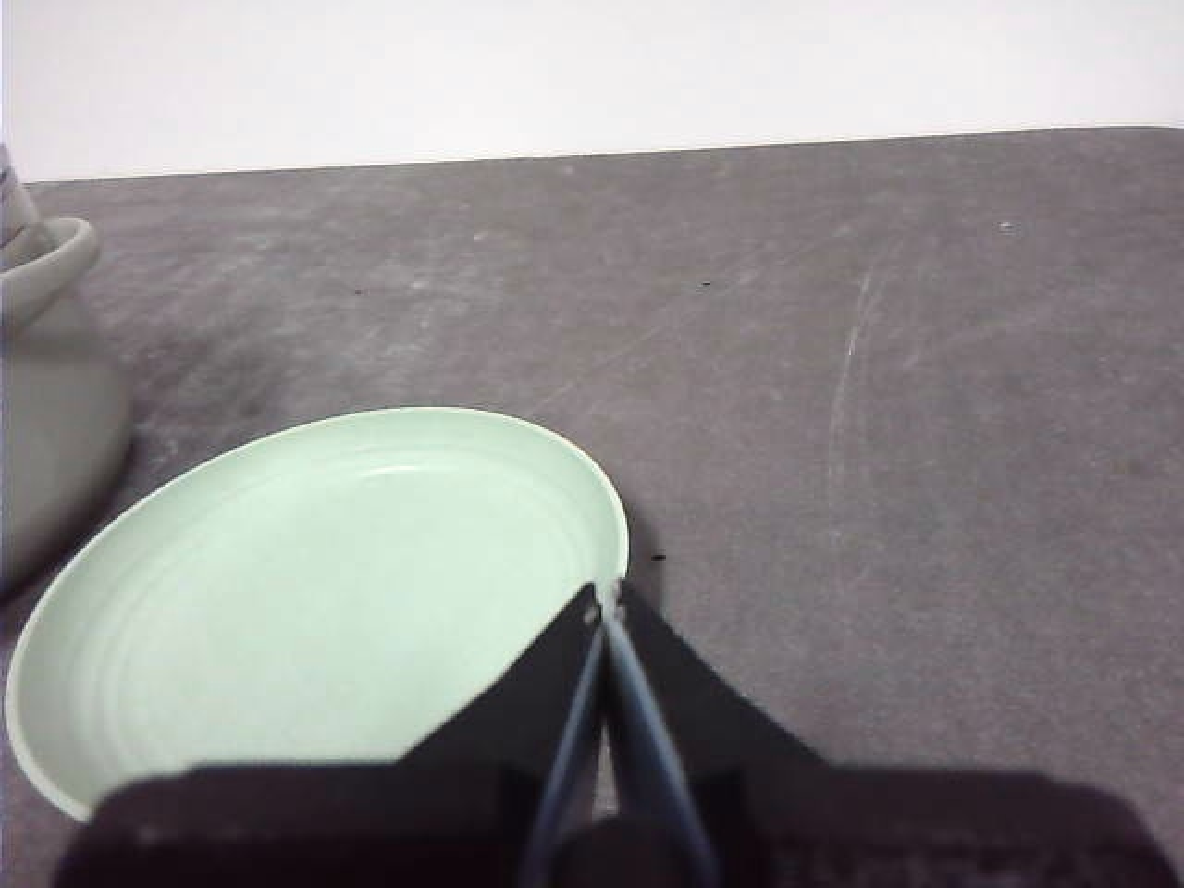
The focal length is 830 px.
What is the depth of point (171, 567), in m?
0.317
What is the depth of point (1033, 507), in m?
0.313
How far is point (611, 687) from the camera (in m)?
0.113
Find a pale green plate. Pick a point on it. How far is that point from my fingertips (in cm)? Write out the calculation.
Where the fingertips would meet: at (606, 602), depth: about 13.4 cm
Pale green plate: at (315, 596), depth: about 30.3 cm
Forward = object depth - fingertip depth = 30.3 - 13.4 = 16.9 cm
Right of the fingertips: about -10.6 cm
Down from the fingertips: about 3.0 cm
Total distance = sqrt(forward^2 + right^2 + down^2) = sqrt(16.9^2 + (-10.6)^2 + 3.0^2) = 20.2 cm
